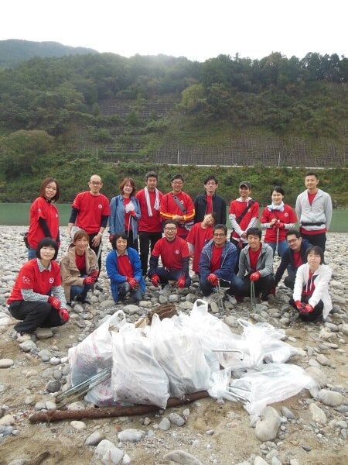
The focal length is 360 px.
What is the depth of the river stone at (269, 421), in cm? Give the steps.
Endpoints: (268, 406), (268, 441)
Real size ≈ 27.4 cm
Size in pixels = 441 - 406 = 35 px
Depth = focal length · real size / size in pixels = 360 · 27.4 / 35 = 281.8 cm
